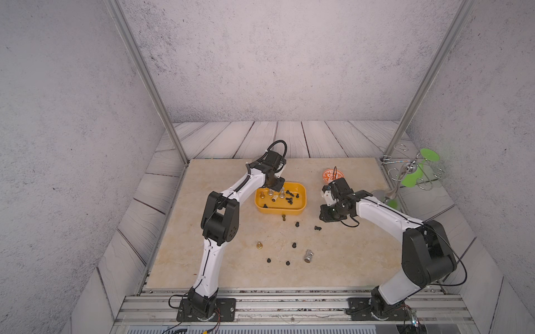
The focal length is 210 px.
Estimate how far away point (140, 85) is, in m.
0.883
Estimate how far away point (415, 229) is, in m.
0.482
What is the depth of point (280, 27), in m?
0.777
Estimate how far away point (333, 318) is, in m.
0.736
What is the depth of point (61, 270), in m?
0.541
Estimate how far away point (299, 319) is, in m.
0.732
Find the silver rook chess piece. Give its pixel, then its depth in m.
(309, 254), 0.869 m
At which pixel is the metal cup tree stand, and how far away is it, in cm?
(415, 171), 82.1 cm
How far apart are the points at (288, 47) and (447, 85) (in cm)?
63.8
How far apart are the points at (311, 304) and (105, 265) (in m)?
0.708
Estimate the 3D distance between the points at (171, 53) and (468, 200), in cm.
123.8
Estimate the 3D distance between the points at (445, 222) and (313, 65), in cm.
83.4
